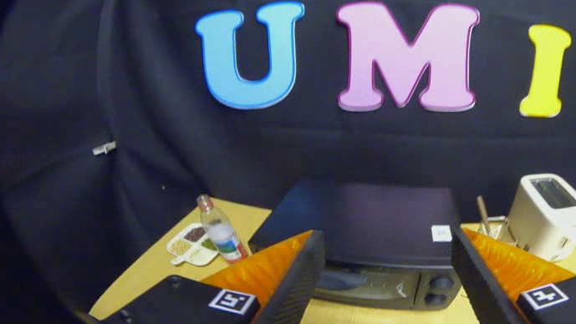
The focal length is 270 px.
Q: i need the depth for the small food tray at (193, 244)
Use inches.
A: ~24.8 in.
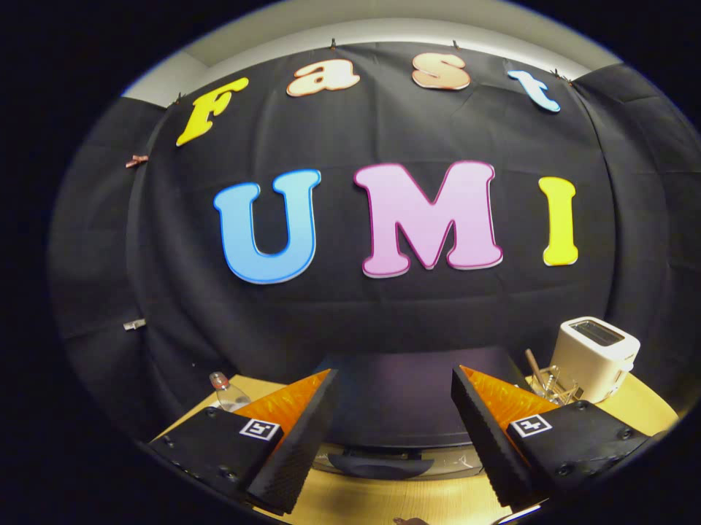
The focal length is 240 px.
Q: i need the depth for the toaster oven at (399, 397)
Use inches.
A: ~9.8 in.
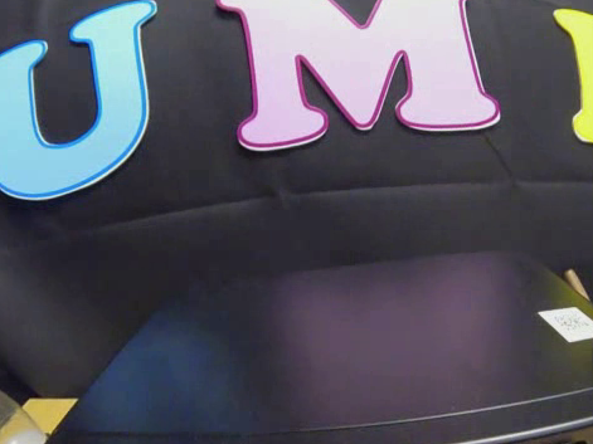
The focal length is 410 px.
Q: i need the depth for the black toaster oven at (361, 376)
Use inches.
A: ~6.9 in.
